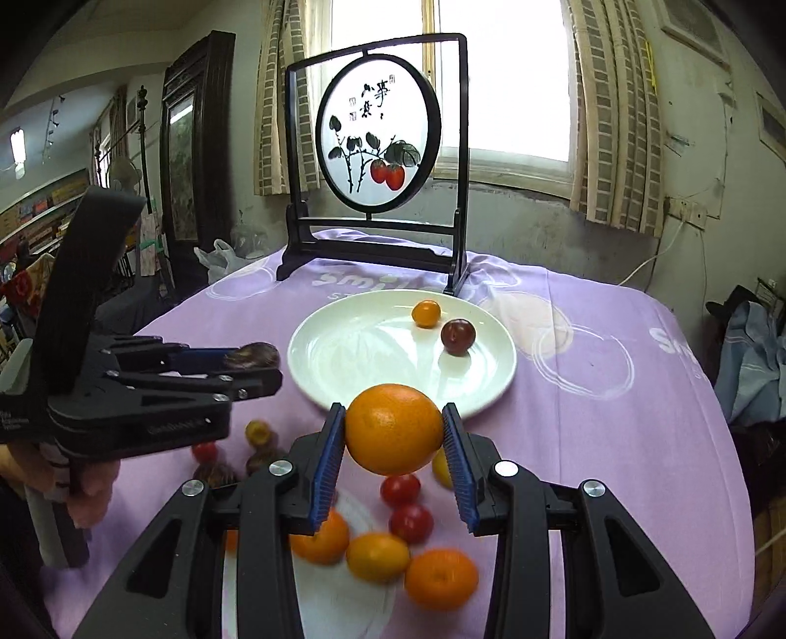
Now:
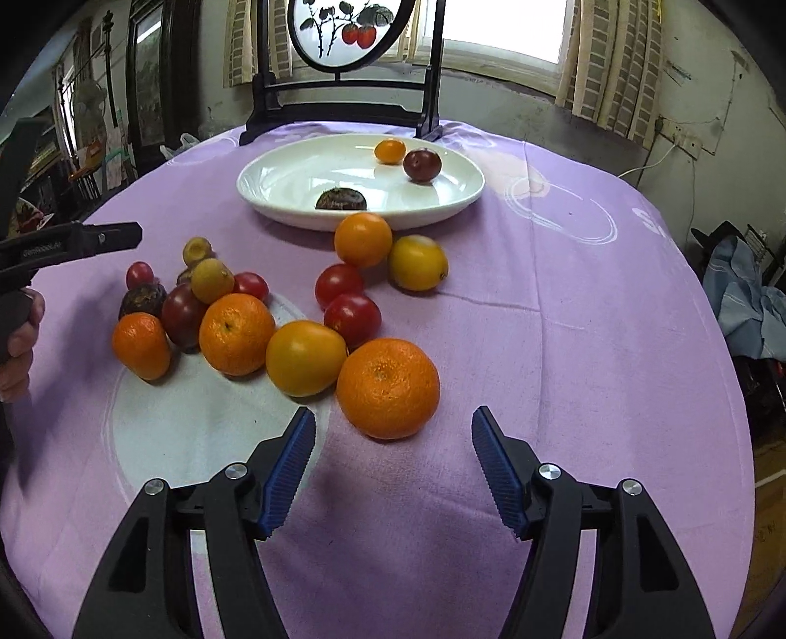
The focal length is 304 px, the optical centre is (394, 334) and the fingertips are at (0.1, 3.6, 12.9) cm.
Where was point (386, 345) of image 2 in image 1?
[442, 556]
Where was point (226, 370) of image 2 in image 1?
[312, 560]
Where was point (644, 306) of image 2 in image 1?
[655, 454]
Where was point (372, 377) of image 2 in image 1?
[434, 581]
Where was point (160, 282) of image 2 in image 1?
[227, 458]
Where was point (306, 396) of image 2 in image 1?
[377, 581]
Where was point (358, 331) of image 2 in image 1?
[417, 536]
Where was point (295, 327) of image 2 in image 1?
[370, 539]
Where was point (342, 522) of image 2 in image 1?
out of view
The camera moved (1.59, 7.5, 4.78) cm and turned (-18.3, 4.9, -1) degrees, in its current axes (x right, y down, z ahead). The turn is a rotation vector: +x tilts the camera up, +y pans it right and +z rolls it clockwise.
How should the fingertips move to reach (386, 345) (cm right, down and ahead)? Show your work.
Match in image 1: (442, 556)
Lens distortion: too large to triangulate
Depth by eye ≈ 13.1 cm
Right of the camera = (x − centre x) × depth ÷ focal length = (386 − 394) × 13.1 ÷ 304 = -0.3 cm
Down from the camera = (y − centre y) × depth ÷ focal length = (345 − 334) × 13.1 ÷ 304 = 0.5 cm
From the fingertips = (right, down, depth) − fingertips = (-0.3, 0.5, 13.1) − (0.1, 3.6, 12.9) = (-0.4, -3.1, 0.2) cm
Is that point where the fingertips would close? no
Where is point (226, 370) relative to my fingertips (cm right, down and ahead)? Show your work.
Match in image 1: (312, 560)
Lens distortion: large, but it mostly cancels out here
Corrected for the turn = (312, 560) rotated by (18.3, -4.9, 1) degrees = (296, 437)
Shift in x = 296 − 226 = 70 px
Pixels from centre = 296 − 394 = -98 px
Depth = (focal length × move right − pixels from centre × move ahead) ÷ shift = (304 × 1.59 − (-98) × 4.78) ÷ 70 = (483.36 − (-468.44)) ÷ 70 = 951.8 ÷ 70 = 13.6 cm
Right of the camera ≈ -8.5 cm
Down from the camera ≈ 1.8 cm
From the fingertips = (right, down, depth) − fingertips = (-8.5, 1.8, 13.6) − (0.1, 3.6, 12.9) = (-8.6, -1.8, 0.7) cm
Is that point where the fingertips would close? no
